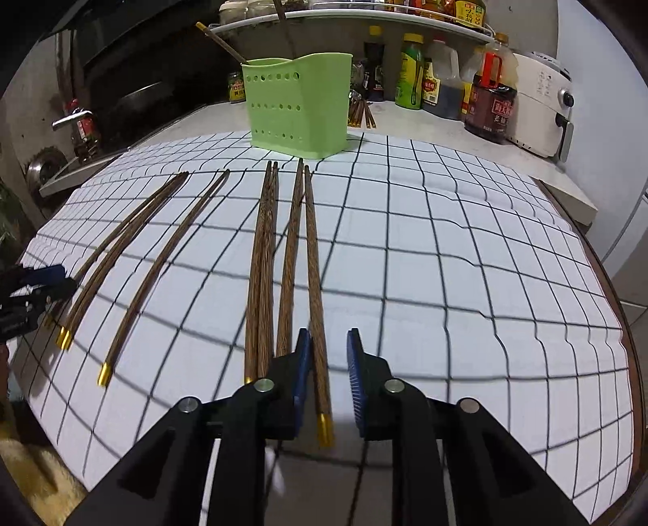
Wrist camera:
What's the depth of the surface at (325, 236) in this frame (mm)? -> Around 189 millimeters.
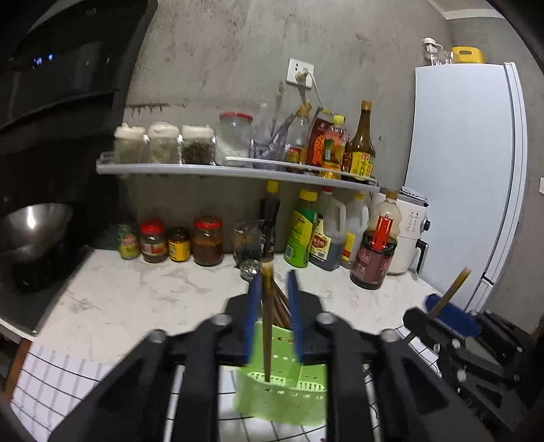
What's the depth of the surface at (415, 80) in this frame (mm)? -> Around 610 millimeters.
